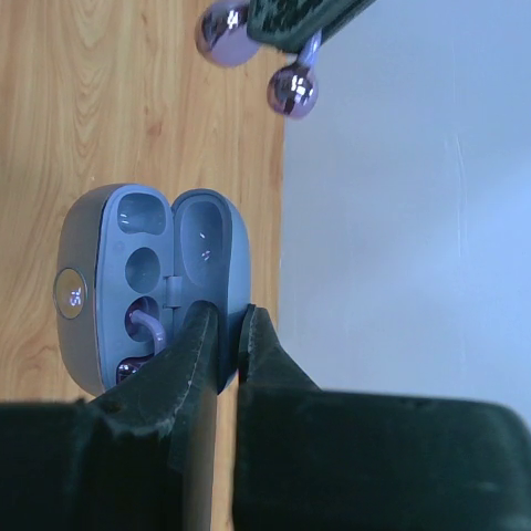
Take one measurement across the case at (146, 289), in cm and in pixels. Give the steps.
Actual size ≈ 5.7 cm
Edges: (53, 289), (249, 289)
Apparent size = 249 − 53 = 196 px
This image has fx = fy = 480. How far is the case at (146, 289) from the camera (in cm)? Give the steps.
Distance = focal length × actual size / apparent size = 480 × 5.7 / 196 = 14.0 cm
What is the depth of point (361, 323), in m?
0.578
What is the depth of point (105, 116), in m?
0.438
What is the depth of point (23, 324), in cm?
36.5
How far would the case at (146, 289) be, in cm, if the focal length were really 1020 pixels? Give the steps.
Distance = focal length × actual size / apparent size = 1020 × 5.7 / 196 = 29.7 cm
